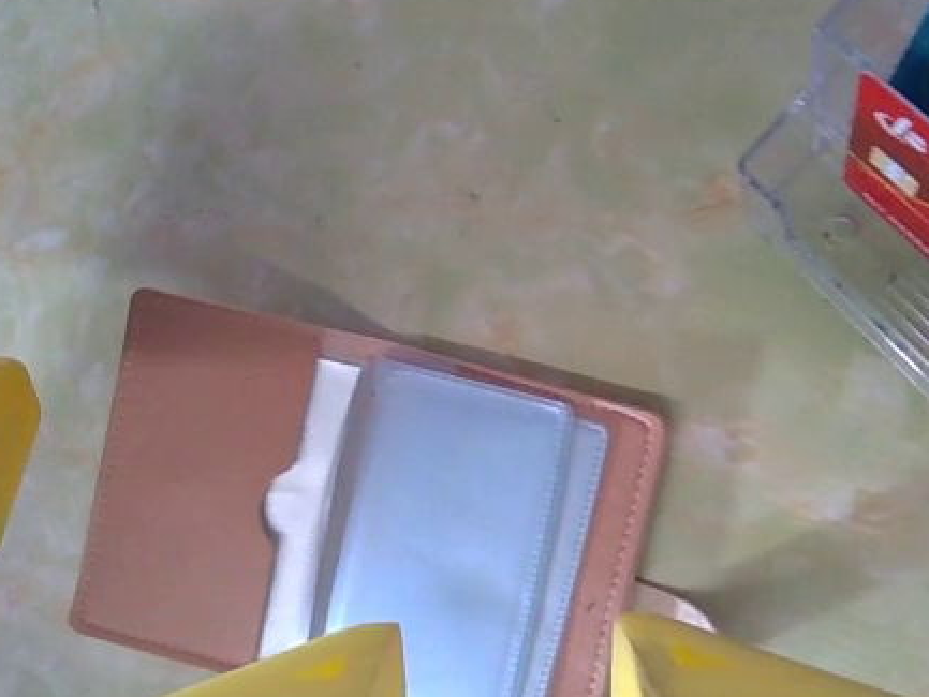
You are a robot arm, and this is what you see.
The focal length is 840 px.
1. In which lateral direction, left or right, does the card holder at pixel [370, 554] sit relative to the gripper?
left
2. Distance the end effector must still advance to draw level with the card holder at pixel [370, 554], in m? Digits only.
0.114
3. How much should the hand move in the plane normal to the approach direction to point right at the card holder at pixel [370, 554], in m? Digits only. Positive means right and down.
[-0.035, 0.080]
